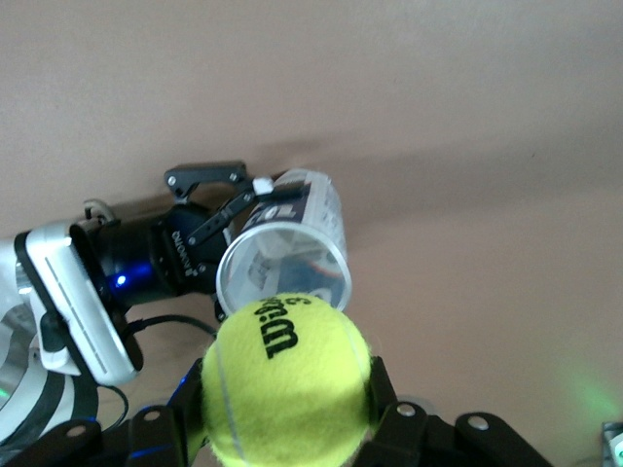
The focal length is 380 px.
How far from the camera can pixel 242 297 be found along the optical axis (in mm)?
247

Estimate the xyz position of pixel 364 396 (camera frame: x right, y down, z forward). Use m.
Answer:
(0.019, 0.060, 0.138)

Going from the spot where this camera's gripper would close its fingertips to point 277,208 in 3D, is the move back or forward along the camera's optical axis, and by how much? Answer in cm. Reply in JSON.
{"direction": "forward", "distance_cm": 9.4}

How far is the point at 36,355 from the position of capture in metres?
0.28

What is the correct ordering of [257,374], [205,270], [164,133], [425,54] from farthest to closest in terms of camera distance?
1. [164,133]
2. [425,54]
3. [205,270]
4. [257,374]

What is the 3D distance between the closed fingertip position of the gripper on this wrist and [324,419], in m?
0.04

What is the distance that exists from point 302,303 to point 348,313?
0.33 metres

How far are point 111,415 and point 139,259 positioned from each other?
37.2 cm

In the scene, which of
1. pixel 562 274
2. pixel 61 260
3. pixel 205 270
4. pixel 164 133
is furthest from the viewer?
pixel 562 274

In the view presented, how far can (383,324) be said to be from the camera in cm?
48.4

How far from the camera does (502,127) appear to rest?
386mm

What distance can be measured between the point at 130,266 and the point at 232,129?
0.576 feet

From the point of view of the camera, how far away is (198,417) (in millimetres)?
130

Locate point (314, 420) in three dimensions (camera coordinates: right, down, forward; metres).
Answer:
(0.000, 0.064, 0.129)

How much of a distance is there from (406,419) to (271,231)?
0.16 meters

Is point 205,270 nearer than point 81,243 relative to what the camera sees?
No

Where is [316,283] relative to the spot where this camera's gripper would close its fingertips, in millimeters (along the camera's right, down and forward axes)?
(13, -27, 90)

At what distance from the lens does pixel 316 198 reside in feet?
0.92

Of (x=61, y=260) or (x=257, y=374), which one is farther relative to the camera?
(x=61, y=260)

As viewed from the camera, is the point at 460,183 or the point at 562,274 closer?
the point at 460,183

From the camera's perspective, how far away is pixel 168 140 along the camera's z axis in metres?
0.40

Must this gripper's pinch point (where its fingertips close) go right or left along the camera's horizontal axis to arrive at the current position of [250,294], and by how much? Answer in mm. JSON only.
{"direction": "left", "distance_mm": 31}

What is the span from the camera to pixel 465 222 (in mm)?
427

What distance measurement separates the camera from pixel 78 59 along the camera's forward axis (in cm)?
36.7

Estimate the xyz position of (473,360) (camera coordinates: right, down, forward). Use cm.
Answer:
(21.4, 16.8, 50.1)

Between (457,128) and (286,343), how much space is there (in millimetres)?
329

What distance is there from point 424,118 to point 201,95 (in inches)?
8.95
